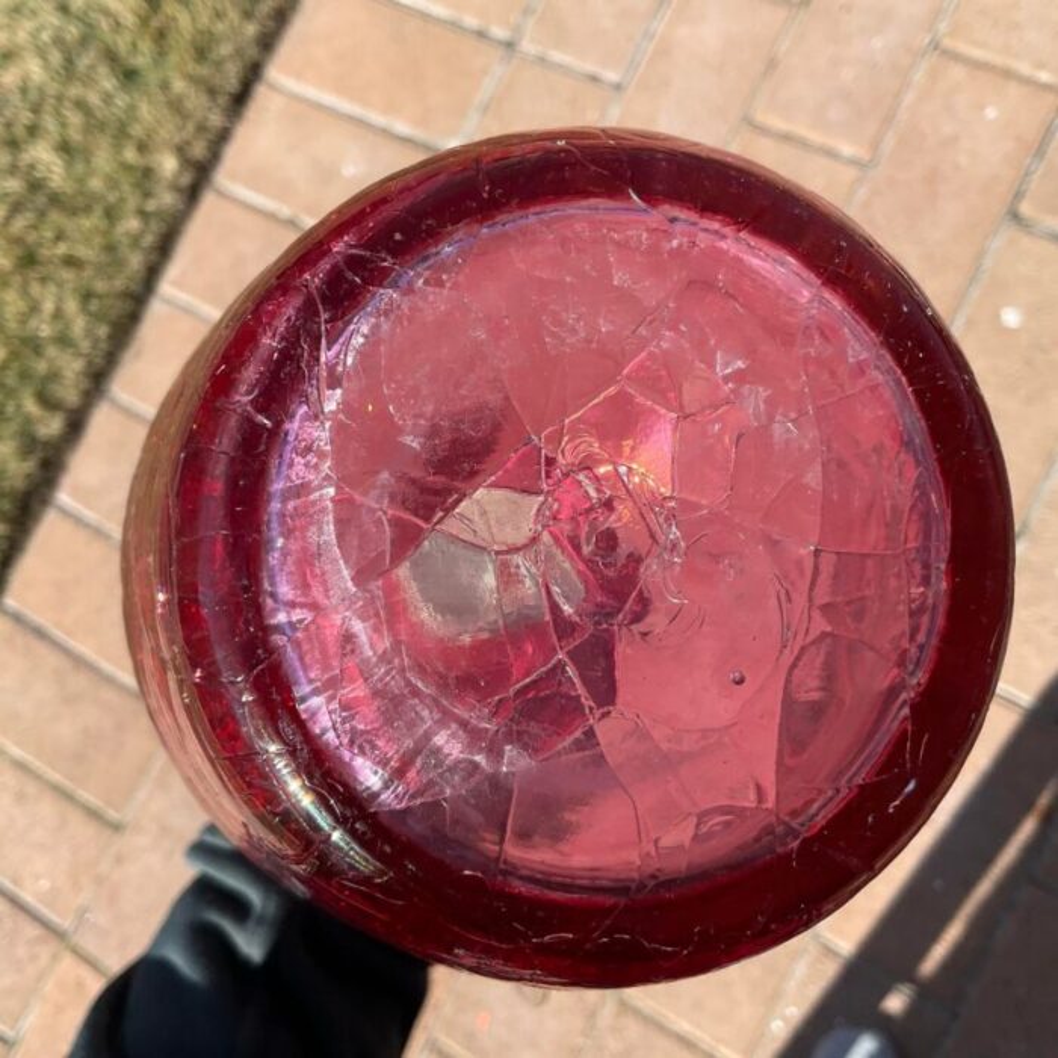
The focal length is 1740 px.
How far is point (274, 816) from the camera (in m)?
0.248
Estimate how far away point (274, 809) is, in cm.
24.7
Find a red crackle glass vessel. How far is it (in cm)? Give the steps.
Position in the image: (572, 558)
Endpoints: (130, 637), (1007, 491)
Span in pixels = sqrt((1007 - 130)^2 + (637 - 491)^2) = 889 px
Real span ≈ 12.5 cm
Depth = focal length * real span / span in pixels = 1740 * 12.5 / 889 = 24.5 cm
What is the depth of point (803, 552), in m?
0.240
